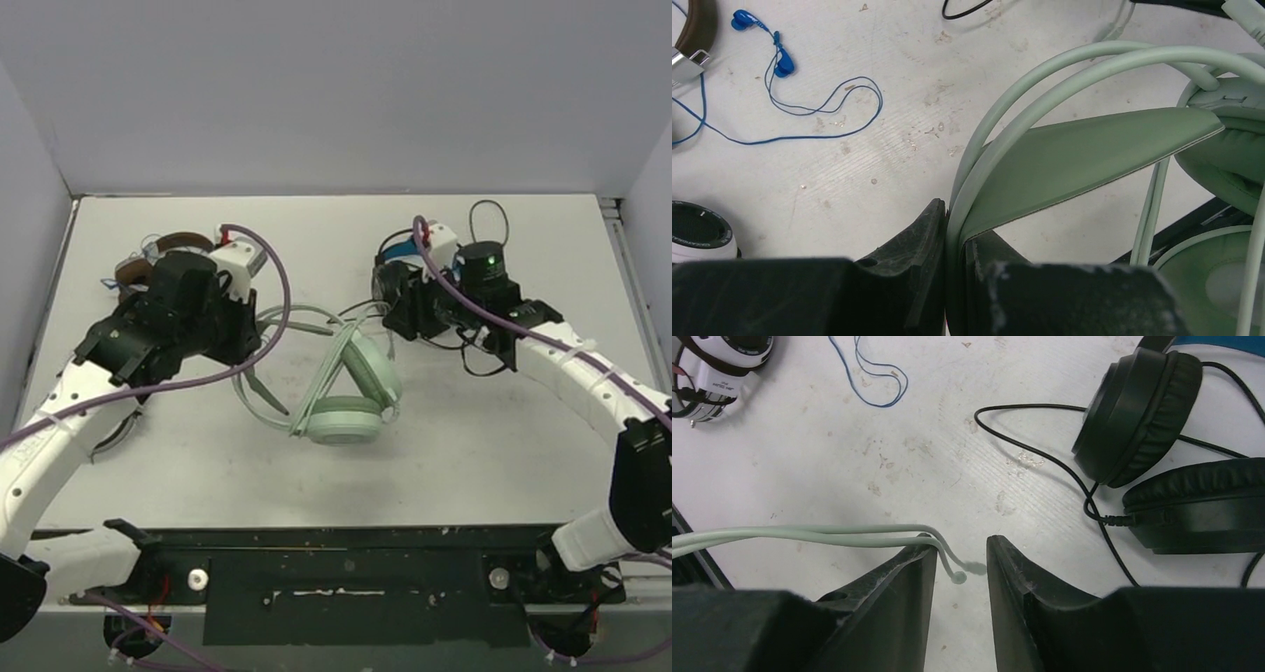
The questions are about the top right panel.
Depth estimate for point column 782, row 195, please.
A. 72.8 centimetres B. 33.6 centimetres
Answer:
B
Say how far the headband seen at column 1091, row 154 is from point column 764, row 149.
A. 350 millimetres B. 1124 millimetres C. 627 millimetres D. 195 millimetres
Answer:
A
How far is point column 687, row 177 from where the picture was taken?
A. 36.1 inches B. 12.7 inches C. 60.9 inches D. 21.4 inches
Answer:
B
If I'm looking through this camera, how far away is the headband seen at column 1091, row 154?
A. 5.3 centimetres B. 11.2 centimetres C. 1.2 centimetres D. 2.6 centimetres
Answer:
B
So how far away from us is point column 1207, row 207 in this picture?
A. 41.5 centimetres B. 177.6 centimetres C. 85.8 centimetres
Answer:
A
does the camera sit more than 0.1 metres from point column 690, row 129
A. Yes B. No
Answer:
A
